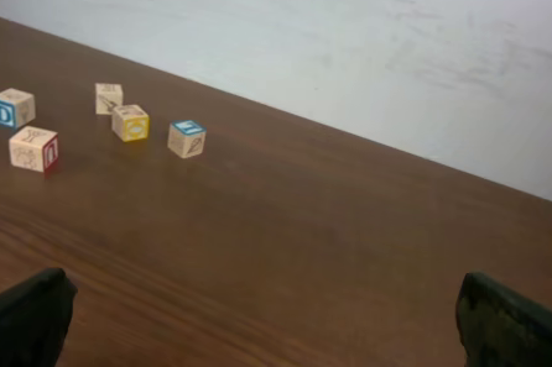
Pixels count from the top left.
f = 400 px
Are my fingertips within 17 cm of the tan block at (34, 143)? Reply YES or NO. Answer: NO
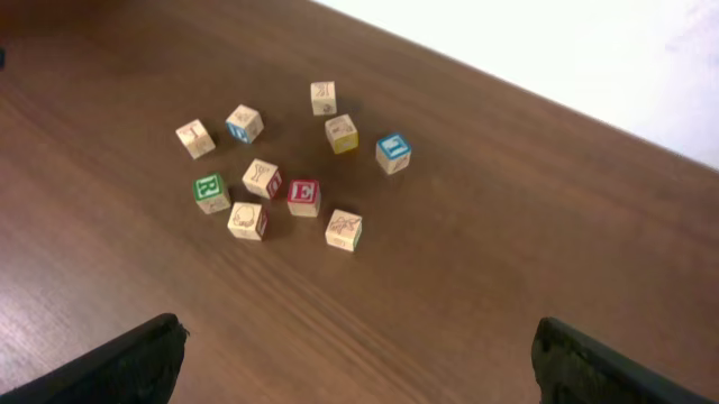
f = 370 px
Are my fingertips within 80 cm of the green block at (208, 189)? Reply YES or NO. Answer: YES
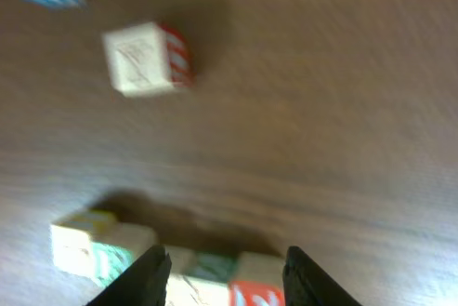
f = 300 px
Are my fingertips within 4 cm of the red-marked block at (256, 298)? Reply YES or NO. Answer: NO
